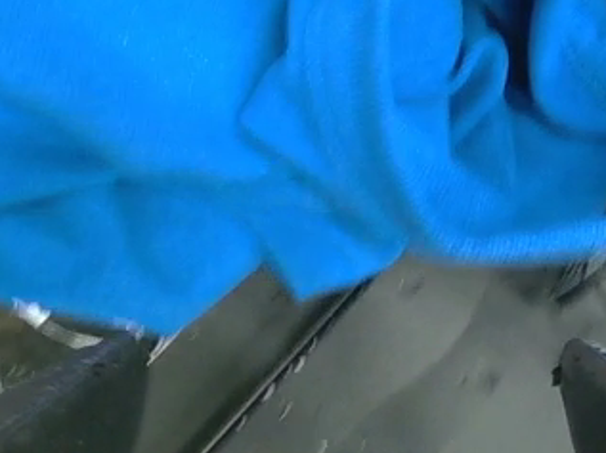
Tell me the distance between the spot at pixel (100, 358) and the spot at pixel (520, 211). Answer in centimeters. Estimated: 15 centimeters.
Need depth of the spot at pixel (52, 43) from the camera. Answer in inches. 8 inches from the camera.
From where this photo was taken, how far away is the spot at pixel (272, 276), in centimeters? Around 27 centimeters.
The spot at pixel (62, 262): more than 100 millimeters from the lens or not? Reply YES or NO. YES
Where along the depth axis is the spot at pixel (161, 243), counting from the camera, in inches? Maybe 9 inches.
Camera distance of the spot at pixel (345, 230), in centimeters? Approximately 24 centimeters.
